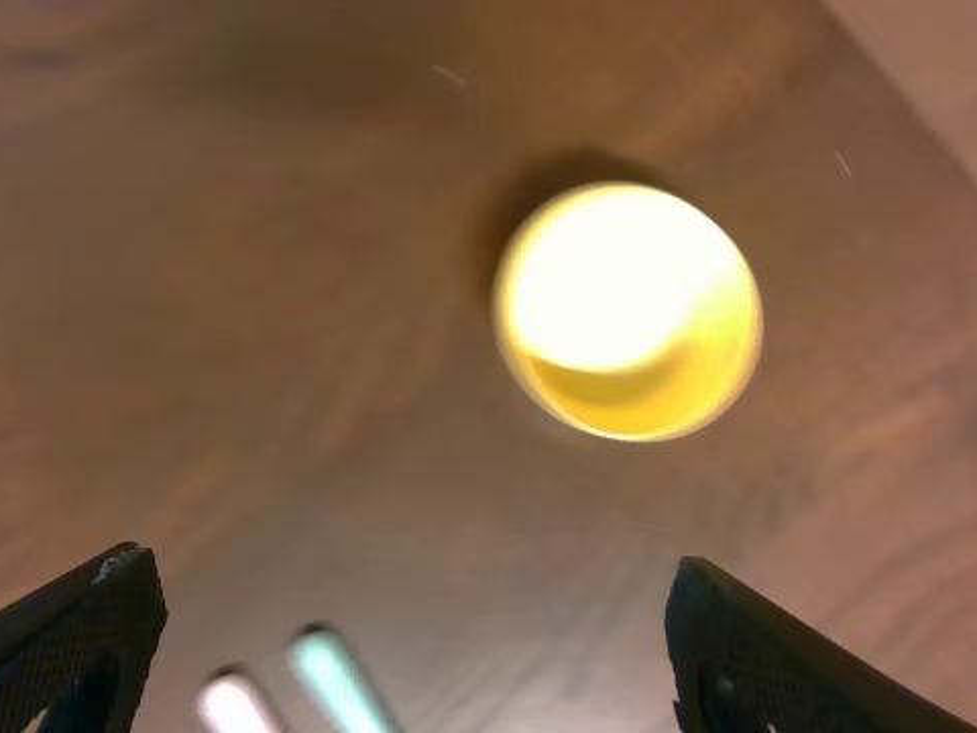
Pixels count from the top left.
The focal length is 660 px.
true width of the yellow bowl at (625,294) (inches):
5.3
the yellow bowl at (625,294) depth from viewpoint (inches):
14.0
